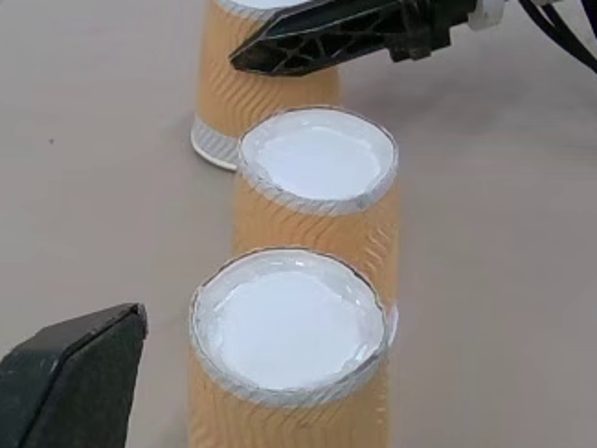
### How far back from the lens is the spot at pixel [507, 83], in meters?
I'd say 0.418m.

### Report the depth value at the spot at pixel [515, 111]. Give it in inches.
Estimated at 15.7in.

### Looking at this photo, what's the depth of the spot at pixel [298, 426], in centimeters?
I'd estimate 17.5cm.

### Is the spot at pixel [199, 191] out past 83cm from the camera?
No

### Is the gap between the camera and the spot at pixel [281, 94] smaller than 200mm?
No

